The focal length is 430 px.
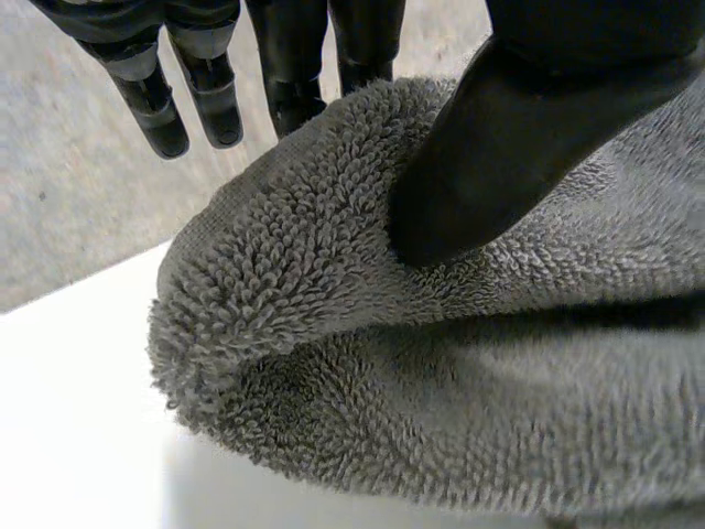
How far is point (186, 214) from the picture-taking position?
55.3 centimetres

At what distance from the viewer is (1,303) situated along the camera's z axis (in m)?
0.464

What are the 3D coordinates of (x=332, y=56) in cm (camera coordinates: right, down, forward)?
(-3.1, -30.4, 61.9)

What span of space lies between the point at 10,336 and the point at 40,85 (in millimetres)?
260

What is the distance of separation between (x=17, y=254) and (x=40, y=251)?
0.020 m

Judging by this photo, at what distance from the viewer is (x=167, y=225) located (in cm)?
54.3

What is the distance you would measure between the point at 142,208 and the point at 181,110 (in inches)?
5.07

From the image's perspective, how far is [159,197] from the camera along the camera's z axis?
531 mm

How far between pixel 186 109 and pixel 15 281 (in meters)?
0.273

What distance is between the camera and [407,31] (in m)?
0.683

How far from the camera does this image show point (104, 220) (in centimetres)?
50.3

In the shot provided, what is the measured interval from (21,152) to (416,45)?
1.871 feet

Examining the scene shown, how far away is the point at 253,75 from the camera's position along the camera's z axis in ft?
1.855

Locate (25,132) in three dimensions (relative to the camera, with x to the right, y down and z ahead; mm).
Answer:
(-342, -142, 448)

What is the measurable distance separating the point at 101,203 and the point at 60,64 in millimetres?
148

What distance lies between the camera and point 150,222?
53.1cm

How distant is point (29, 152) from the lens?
452 mm

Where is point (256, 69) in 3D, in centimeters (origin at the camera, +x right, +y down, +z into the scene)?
(-12.8, -26.1, 56.5)
